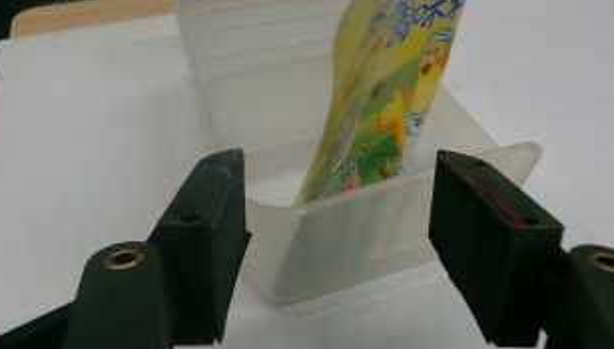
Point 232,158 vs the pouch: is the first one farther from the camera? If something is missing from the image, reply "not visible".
No.

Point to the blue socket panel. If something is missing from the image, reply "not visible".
not visible

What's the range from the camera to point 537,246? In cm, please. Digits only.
7.3

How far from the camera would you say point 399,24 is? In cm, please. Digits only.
17.1

